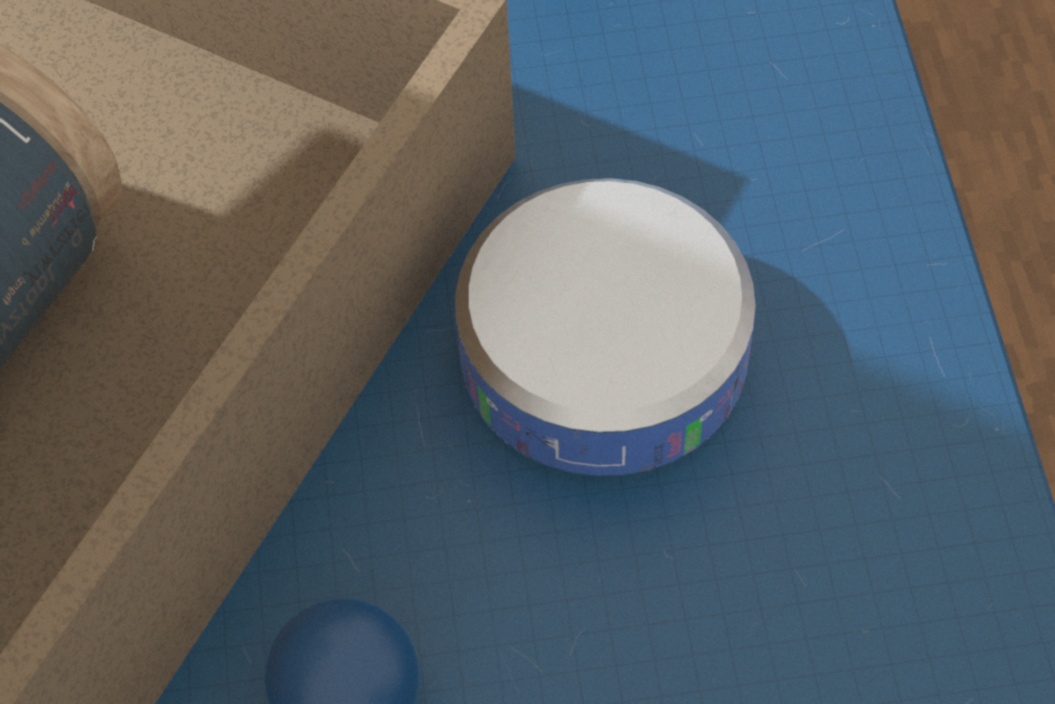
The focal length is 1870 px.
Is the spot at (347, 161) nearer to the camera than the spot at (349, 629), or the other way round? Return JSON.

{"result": "spot at (349, 629)"}

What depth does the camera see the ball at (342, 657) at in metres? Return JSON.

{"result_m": 0.468}

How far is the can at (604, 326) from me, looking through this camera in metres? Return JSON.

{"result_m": 0.521}

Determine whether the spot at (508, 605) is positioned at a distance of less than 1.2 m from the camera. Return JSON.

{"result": true}

